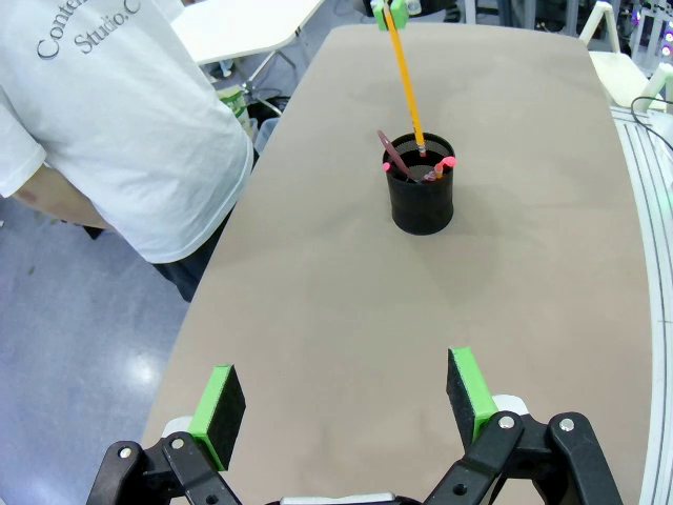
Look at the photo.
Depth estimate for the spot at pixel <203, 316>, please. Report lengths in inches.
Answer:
It's 19.5 inches away.
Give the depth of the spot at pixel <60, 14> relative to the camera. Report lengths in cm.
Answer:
30.9 centimeters, roughly.
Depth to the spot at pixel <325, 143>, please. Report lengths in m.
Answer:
About 0.605 meters.
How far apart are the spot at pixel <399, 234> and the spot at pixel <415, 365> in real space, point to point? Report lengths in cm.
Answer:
~17.3 centimeters
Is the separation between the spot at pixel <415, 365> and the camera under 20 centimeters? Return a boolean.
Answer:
false
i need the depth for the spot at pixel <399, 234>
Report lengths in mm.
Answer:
It's 490 millimeters away.
